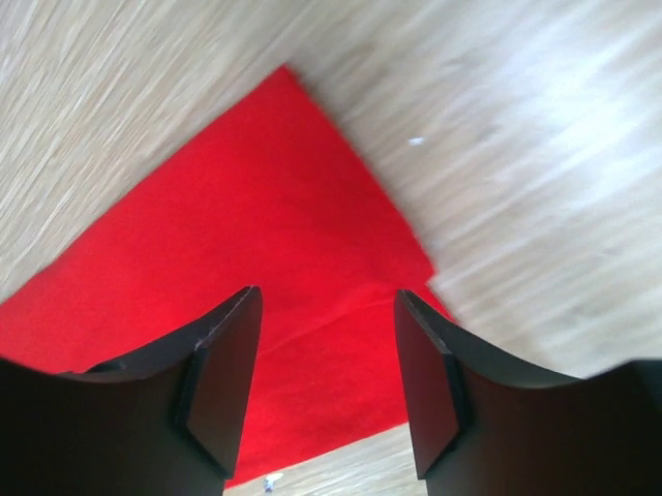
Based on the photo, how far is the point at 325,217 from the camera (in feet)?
0.729

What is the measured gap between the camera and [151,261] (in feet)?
0.861

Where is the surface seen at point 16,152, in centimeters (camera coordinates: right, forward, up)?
(-19.8, 25.0, 6.0)

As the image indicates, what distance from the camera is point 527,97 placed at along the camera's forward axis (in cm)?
17.8

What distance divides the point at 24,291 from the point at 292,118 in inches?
9.90

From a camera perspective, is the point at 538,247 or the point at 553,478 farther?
the point at 538,247

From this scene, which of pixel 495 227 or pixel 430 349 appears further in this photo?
pixel 495 227

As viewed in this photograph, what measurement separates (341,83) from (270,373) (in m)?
0.191

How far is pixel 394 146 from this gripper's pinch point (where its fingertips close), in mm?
91

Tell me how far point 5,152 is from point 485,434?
311mm

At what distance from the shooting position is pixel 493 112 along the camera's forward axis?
7.23 inches

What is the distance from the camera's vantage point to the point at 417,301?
0.427 ft

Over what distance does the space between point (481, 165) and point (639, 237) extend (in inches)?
3.27

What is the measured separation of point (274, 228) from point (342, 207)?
0.042 m

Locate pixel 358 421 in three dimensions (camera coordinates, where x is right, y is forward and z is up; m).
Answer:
(0.018, 0.279, -0.120)

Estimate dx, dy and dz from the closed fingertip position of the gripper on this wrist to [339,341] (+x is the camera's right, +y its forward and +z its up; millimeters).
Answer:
(7, 104, -41)

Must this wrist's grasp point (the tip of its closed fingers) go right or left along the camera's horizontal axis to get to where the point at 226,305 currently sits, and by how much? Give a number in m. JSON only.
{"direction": "left", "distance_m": 0.029}

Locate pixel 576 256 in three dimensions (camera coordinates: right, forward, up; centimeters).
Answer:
(12.3, 20.2, -0.5)

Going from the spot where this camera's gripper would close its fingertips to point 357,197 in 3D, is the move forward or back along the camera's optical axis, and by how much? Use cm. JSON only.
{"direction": "forward", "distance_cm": 6.5}

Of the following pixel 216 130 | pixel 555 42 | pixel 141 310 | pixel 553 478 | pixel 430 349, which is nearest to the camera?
pixel 553 478

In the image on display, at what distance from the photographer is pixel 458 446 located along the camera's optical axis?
7.6 centimetres

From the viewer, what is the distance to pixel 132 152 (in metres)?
0.232

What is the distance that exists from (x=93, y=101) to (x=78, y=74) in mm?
15

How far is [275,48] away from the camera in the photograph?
19.3 centimetres

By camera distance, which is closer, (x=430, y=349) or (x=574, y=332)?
(x=430, y=349)

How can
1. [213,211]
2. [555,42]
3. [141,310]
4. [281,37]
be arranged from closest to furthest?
[555,42]
[281,37]
[213,211]
[141,310]

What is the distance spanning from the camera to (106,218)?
256 millimetres
